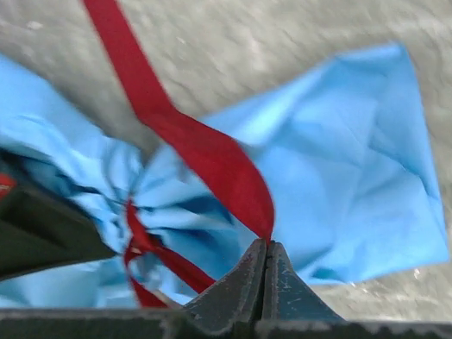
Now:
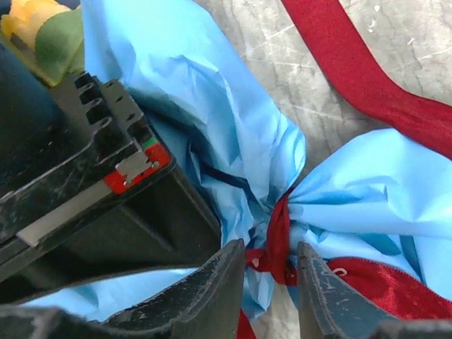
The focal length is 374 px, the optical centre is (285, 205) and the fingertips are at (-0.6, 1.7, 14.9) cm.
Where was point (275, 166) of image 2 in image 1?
[111, 173]
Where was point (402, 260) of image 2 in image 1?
[214, 213]
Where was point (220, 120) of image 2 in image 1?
[60, 151]
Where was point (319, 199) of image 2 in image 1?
[148, 188]
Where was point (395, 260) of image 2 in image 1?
[208, 216]
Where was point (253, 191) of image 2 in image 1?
[104, 194]
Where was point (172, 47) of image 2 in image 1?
[14, 111]
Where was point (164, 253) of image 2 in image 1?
[58, 253]
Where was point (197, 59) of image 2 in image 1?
[30, 115]
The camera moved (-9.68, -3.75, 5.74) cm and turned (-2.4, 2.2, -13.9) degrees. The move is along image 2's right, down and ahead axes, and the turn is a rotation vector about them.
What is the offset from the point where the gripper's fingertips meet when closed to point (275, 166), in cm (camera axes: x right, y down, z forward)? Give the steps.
Same point in image 1: (111, 173)
Lens distortion: small
With the camera's turn undone = (111, 173) rotated by (2.4, -2.2, 13.9) degrees = (107, 113)
Shift in x = 107 − 275 = -168 px
Pixels from centre = 107 − 285 = -178 px
Depth = (focal length × move right − pixels from centre × move ahead) ÷ shift = (374 × (-9.68) − (-178) × 5.74) ÷ (-168) = (-3620.32 − (-1021.72)) ÷ (-168) = -2598.6 ÷ (-168) = 15.5 cm
Right of the camera = (x − centre x) × depth ÷ focal length = (275 − 285) × 15.5 ÷ 374 = -0.4 cm
Down from the camera = (y − centre y) × depth ÷ focal length = (166 − 205) × 15.5 ÷ 374 = -1.6 cm
Offset = (right, down, depth) − fingertips = (-0.4, -1.6, 15.5) − (-0.6, 1.7, 14.9) = (0.2, -3.3, 0.6) cm
Between the fingers? no
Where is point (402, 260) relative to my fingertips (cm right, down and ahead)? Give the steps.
Same point in image 1: (214, 213)
Lens distortion: small
With the camera's turn undone = (214, 213) rotated by (2.4, -2.2, 13.9) degrees = (201, 178)
Shift in x = 201 − 402 = -201 px
Pixels from centre = 201 − 285 = -84 px
Depth = (focal length × move right − pixels from centre × move ahead) ÷ shift = (374 × (-9.68) − (-84) × 5.74) ÷ (-201) = (-3620.32 − (-482.16)) ÷ (-201) = -3138.16 ÷ (-201) = 15.6 cm
Right of the camera = (x − centre x) × depth ÷ focal length = (402 − 285) × 15.6 ÷ 374 = 4.9 cm
Down from the camera = (y − centre y) × depth ÷ focal length = (260 − 205) × 15.6 ÷ 374 = 2.3 cm
Offset = (right, down, depth) − fingertips = (4.9, 2.3, 15.6) − (-0.6, 1.7, 14.9) = (5.5, 0.6, 0.7) cm
Between the fingers? no
